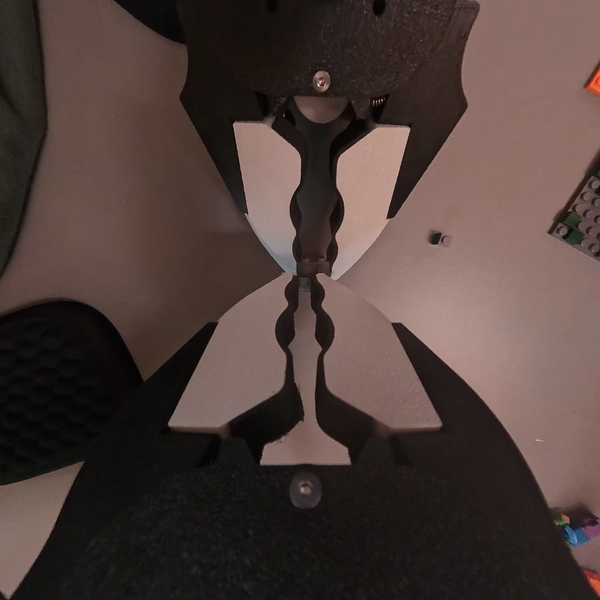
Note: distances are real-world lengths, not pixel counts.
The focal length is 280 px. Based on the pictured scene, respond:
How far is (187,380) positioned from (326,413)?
38 mm

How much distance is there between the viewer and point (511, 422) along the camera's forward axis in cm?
20.8

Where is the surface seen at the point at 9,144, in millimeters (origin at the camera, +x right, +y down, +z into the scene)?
(-181, -97, 175)

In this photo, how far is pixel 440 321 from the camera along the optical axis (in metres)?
0.198

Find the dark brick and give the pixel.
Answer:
(313, 266)

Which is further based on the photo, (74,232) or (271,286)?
(74,232)

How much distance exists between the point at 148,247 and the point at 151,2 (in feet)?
0.476

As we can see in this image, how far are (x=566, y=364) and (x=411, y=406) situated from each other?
0.210 m

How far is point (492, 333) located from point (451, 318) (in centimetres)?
3.2

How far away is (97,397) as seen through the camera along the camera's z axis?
0.692 feet

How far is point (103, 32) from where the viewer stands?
17.8cm

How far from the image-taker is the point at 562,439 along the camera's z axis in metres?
0.207

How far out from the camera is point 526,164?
6.82 inches

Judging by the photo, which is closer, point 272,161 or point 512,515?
point 512,515

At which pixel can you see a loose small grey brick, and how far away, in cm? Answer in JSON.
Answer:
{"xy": [439, 240], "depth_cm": 17.9}

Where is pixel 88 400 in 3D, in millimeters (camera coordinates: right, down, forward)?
(-158, 75, 212)

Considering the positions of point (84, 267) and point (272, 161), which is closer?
point (272, 161)

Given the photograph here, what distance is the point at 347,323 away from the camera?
0.095m

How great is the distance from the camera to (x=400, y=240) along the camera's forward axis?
0.189m
